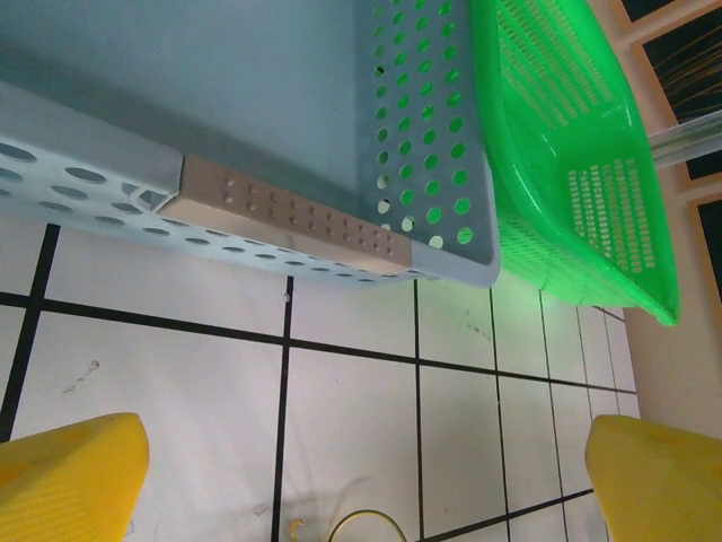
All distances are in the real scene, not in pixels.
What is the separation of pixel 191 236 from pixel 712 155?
0.809 meters

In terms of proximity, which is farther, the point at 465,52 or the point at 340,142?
the point at 340,142

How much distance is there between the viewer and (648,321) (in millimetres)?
676

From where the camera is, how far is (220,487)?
172 millimetres

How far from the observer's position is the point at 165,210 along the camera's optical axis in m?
0.100

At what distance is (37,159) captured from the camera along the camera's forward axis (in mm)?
99

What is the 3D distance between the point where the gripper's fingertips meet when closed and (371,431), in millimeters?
151

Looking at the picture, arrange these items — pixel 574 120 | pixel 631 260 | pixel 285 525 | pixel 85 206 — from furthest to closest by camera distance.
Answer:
pixel 574 120 → pixel 631 260 → pixel 285 525 → pixel 85 206

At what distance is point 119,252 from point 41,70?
6.7 centimetres

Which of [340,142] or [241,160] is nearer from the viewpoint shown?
[241,160]

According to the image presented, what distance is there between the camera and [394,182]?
243 millimetres

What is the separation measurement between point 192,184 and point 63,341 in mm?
88

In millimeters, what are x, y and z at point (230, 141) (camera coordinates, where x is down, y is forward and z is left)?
(-61, 206, 59)

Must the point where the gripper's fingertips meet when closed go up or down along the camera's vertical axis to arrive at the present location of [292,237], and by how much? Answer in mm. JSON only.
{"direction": "up", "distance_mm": 44}

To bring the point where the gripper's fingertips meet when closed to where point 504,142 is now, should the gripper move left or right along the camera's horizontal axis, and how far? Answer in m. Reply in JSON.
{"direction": "right", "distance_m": 0.064}

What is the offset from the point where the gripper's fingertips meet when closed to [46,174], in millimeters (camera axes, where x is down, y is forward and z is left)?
(-58, 13, 77)

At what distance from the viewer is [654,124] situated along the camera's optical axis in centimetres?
68.1

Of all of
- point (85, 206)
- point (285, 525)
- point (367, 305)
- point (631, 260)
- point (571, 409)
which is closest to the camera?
point (85, 206)

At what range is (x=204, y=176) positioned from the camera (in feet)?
0.324

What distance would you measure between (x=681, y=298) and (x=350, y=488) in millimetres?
656

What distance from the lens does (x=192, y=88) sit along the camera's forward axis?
0.643 ft

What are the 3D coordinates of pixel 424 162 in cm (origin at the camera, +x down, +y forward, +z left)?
(-5.8, 23.1, -3.4)

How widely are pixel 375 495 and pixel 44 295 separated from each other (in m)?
0.176

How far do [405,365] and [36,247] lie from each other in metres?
0.192

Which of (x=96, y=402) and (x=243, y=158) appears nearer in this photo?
(x=96, y=402)

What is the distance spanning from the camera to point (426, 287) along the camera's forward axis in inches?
11.76

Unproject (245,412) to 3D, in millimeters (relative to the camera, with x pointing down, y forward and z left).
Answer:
(58, 186, 48)
